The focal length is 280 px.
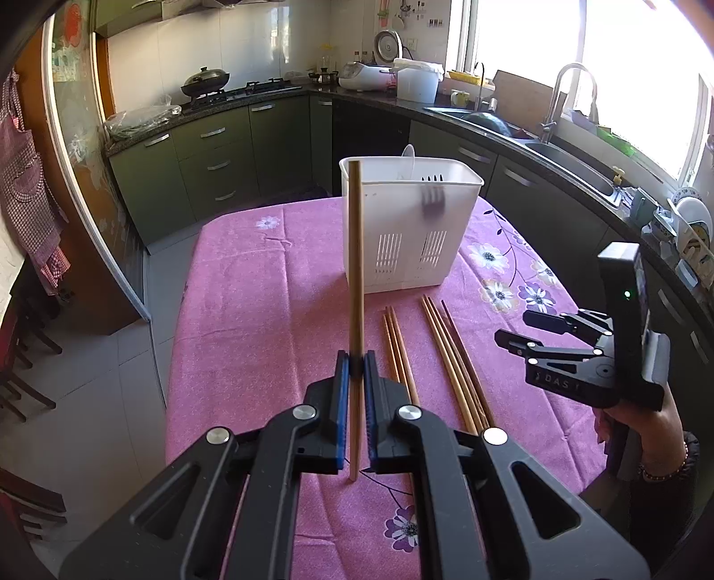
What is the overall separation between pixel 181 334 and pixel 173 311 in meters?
1.15

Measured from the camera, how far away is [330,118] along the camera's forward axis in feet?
4.44

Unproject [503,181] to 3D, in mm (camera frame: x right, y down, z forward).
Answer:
(471, -351, 728)

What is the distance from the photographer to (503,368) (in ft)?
0.92

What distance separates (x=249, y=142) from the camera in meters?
1.42

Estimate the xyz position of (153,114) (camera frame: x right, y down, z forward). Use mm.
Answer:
(-1149, -1020, 996)

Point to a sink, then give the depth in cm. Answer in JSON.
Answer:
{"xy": [566, 156], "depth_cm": 76.5}

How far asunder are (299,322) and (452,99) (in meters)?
1.36

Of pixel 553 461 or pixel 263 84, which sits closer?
pixel 553 461

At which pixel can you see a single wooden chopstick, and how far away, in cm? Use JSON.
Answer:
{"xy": [354, 276], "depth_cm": 11.1}

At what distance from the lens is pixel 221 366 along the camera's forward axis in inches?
10.77

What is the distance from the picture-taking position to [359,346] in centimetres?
11.7

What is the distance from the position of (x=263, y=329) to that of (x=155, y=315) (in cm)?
126.6

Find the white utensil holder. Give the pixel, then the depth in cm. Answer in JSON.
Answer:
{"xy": [410, 232], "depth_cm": 28.0}

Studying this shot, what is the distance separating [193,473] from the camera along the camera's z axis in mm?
52

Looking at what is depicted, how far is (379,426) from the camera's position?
7.7 cm

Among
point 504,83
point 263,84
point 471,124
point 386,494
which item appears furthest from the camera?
point 263,84

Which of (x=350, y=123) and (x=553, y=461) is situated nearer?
(x=553, y=461)

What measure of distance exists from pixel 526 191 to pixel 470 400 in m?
0.71

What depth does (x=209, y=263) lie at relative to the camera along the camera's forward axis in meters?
0.38
